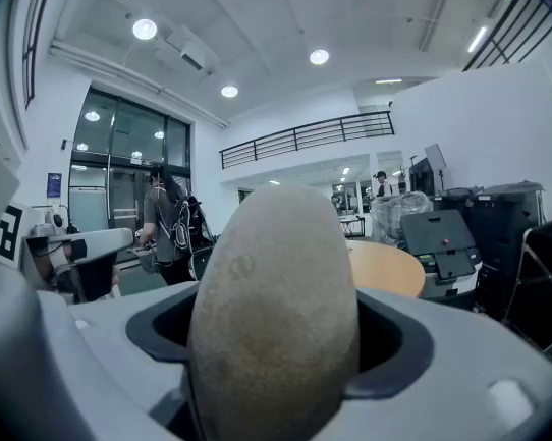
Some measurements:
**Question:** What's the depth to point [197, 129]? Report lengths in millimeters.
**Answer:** Roughly 4321 mm from the viewpoint.

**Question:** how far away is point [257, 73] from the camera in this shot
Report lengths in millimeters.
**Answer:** 3729 mm, roughly.

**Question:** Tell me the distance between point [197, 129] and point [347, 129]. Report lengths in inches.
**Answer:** Estimated: 194.5 in.

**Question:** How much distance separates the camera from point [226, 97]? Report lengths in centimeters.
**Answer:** It's about 432.9 cm away.

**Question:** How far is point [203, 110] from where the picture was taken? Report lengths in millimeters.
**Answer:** That's 4079 mm.

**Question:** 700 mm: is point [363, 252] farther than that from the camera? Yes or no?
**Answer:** Yes

